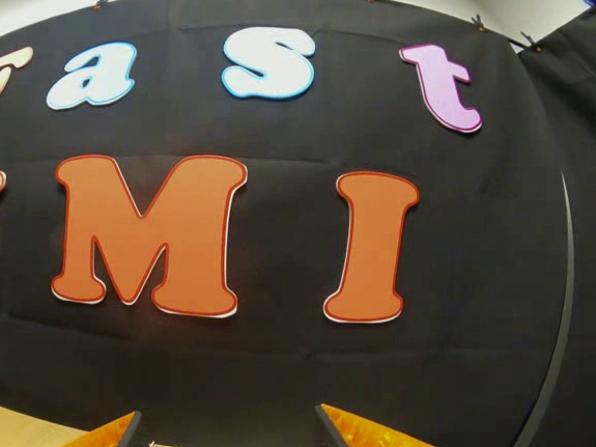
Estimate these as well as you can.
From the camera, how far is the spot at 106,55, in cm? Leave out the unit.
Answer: 56.0
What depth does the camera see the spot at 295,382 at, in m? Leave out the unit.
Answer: 0.569
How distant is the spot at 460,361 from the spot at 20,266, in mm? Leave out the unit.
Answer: 963
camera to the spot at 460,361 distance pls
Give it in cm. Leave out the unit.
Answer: 61.3
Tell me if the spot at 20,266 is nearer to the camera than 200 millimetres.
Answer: no
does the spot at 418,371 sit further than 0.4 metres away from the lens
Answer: yes
